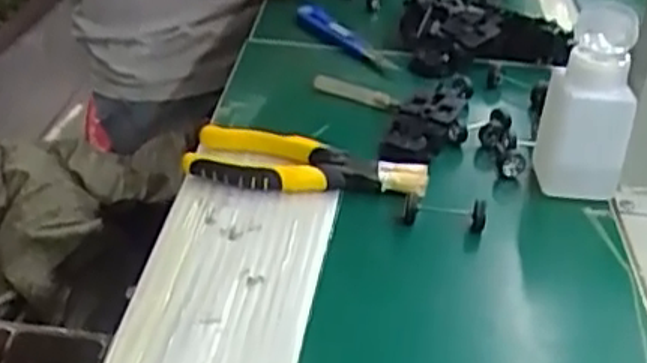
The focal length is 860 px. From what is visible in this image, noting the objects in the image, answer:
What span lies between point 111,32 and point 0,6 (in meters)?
1.843

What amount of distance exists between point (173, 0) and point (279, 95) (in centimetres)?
33.1

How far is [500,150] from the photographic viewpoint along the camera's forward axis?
25.21 inches

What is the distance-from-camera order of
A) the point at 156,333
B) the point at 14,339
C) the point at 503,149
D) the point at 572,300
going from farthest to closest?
the point at 14,339, the point at 503,149, the point at 572,300, the point at 156,333

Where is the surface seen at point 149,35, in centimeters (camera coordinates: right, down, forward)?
(-21.4, -18.0, 105.9)

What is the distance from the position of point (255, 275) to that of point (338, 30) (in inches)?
14.99

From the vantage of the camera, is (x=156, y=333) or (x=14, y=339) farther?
(x=14, y=339)

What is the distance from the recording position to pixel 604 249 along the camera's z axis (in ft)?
1.837

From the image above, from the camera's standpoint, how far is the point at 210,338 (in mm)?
455

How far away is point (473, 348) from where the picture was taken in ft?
1.611

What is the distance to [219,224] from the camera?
0.553 metres

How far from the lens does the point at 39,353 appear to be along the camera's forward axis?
0.738 meters

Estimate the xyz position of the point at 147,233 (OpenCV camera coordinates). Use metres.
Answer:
(-0.188, 0.055, 0.922)

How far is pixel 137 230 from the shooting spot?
92.7cm

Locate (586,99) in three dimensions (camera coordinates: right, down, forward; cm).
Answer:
(17.9, -5.6, 57.9)

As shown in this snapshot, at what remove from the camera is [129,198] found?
0.922m

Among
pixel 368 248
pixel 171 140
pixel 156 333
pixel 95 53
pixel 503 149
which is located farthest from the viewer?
pixel 95 53

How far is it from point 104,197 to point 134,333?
484 millimetres

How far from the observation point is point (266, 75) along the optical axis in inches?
30.86

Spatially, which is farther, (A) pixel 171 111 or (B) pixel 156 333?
(A) pixel 171 111

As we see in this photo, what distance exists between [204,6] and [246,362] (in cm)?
67.0

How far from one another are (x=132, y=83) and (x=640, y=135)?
2.200 ft
